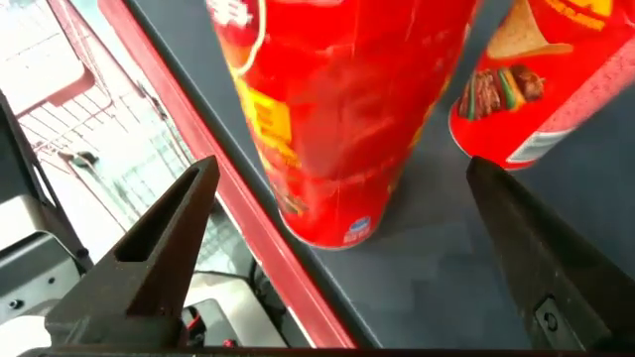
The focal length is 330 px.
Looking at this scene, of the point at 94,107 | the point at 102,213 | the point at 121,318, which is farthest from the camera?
the point at 102,213

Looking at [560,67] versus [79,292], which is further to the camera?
[560,67]

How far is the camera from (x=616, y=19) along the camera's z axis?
0.116 meters

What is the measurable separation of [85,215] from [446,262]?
131.0 cm

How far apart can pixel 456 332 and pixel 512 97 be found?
0.418 ft

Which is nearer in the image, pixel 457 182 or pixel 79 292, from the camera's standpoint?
pixel 79 292

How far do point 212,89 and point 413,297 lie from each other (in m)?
0.199

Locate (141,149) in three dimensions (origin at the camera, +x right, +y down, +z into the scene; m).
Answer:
(-0.642, -0.106, 1.188)

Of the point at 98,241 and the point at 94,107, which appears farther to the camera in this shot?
the point at 98,241

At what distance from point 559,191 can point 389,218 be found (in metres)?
0.109

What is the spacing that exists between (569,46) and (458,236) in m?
0.111

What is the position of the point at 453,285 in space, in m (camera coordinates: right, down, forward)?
(0.078, 0.061, 0.184)

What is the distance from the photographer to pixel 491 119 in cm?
18.4

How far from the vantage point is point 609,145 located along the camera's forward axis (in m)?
0.212

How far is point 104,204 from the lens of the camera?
1126mm

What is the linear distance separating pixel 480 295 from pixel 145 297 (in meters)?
0.174

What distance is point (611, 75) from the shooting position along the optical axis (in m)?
0.133

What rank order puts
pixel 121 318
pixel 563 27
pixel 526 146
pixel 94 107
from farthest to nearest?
pixel 94 107 > pixel 526 146 > pixel 563 27 > pixel 121 318

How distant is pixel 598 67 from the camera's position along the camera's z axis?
13.1cm

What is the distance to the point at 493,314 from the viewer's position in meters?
0.176

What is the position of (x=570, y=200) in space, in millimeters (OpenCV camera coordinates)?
(159, 14, 201)

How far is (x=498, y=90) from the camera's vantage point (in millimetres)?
170

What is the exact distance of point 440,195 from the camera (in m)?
0.206
